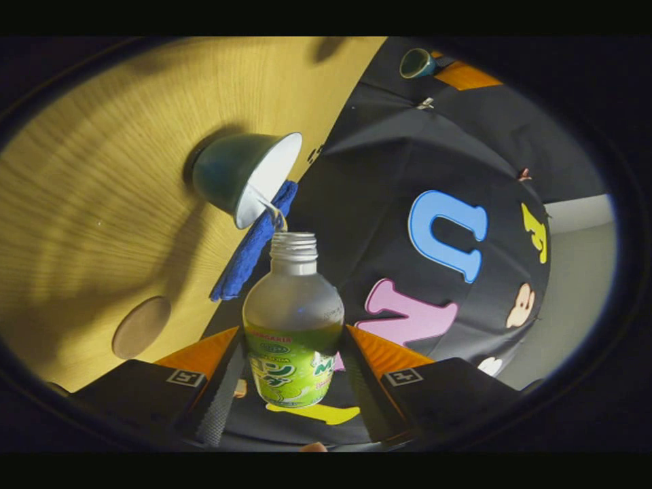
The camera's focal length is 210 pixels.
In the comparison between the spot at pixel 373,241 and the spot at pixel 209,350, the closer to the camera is the spot at pixel 209,350.
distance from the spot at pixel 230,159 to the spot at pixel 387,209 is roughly 0.473 m
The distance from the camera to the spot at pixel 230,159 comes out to 0.096 m.
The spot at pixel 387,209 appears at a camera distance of 0.515 m.
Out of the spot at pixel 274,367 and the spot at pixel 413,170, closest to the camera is the spot at pixel 274,367.
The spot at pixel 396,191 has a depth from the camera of 0.526 m.
